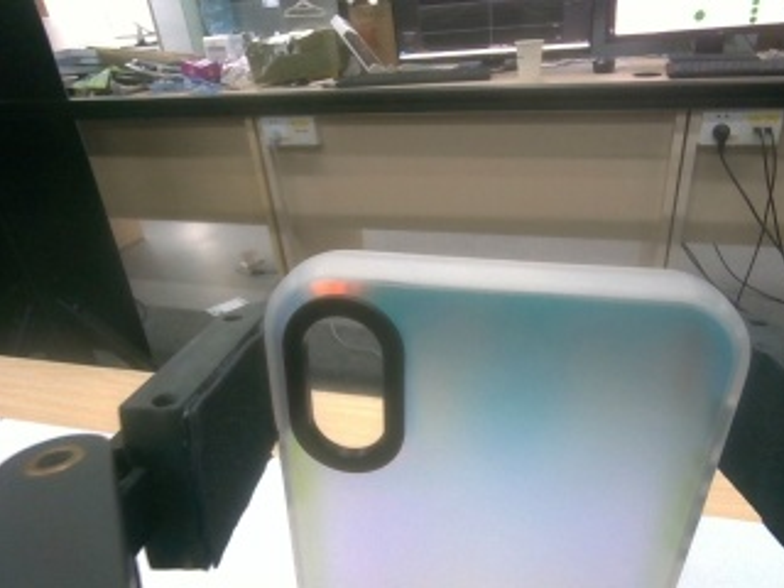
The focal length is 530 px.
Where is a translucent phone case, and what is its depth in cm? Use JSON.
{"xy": [505, 429], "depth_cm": 7.2}
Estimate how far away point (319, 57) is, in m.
1.621
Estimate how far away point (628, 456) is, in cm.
7.2
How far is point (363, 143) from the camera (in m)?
1.555
